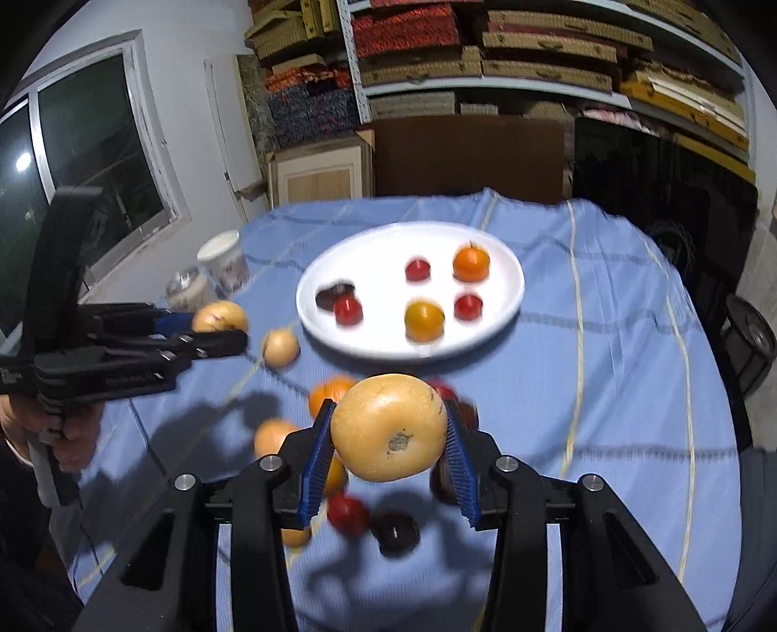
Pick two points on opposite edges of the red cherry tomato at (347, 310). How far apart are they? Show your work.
Actual span ≈ 3.2 cm
Edges: (343, 296), (352, 325)
Span in pixels = √((352 - 343)² + (325 - 296)²) = 30 px
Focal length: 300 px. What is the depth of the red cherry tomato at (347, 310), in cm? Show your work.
Depth = focal length · actual span / span in pixels = 300 · 3.2 / 30 = 32.0 cm
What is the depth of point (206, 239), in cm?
126.6
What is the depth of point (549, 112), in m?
0.854
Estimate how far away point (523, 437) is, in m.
0.205
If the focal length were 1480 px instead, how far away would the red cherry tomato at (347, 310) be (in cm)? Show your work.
Depth = focal length · actual span / span in pixels = 1480 · 3.2 / 30 = 157.9 cm
